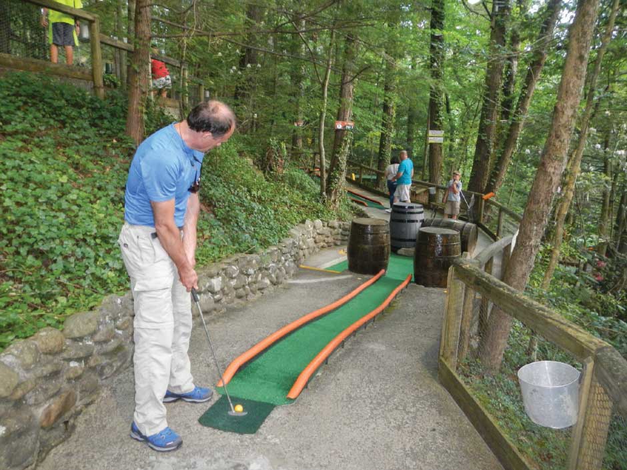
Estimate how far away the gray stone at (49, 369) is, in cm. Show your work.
Edges: (34, 374), (61, 363)
Real span ≈ 17.8 cm
Apparent span = √((61 − 34)² + (374 − 363)²) = 29 px
Focal length ≈ 430 px
Distance from the camera = focal length × real span ÷ apparent span = 430 × 17.8 ÷ 29 = 263.9 cm
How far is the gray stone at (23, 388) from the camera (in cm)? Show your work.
Edges: (10, 399), (31, 380)
Real span ≈ 15.8 cm
Apparent span = √((31 − 10)² + (399 − 380)²) = 28 px
Distance from the camera = focal length × real span ÷ apparent span = 430 × 15.8 ÷ 28 = 242.6 cm
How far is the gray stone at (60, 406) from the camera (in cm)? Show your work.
Edges: (40, 423), (75, 391)
Real span ≈ 28.9 cm
Apparent span = √((75 − 40)² + (423 − 391)²) = 47 px
Distance from the camera = focal length × real span ÷ apparent span = 430 × 28.9 ÷ 47 = 264.4 cm
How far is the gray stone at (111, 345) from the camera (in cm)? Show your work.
Edges: (97, 352), (121, 341)
Real span ≈ 19.4 cm
Apparent span = √((121 − 97)² + (352 − 341)²) = 26 px
Distance from the camera = focal length × real span ÷ apparent span = 430 × 19.4 ÷ 26 = 320.8 cm
